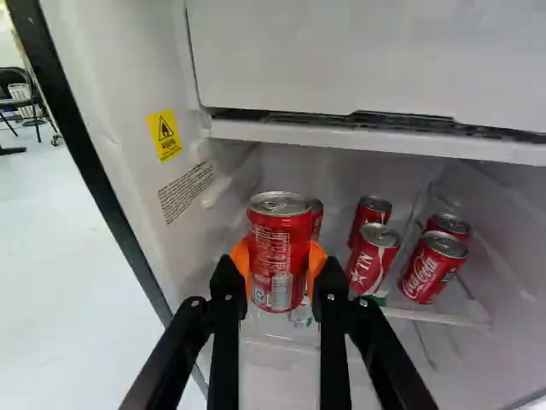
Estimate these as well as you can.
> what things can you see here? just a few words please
fridge, red soda cans, gripper, warning sticker, chair
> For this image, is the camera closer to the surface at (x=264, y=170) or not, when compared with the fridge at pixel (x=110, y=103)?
No
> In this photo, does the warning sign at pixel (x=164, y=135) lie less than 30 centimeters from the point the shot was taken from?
Yes
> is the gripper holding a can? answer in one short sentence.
yes, it's holding a red can.
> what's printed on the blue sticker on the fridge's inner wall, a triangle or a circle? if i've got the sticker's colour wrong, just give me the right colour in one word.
yellow
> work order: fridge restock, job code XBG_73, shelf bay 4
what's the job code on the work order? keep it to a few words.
job code XBG_73
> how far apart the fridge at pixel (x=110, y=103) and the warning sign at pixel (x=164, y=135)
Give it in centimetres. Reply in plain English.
The estimated distance from the warning sign at pixel (x=164, y=135) to the fridge at pixel (x=110, y=103) is 4.2 centimeters.
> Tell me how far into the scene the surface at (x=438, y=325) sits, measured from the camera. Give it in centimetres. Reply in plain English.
The depth of the surface at (x=438, y=325) is 38.4 centimeters.
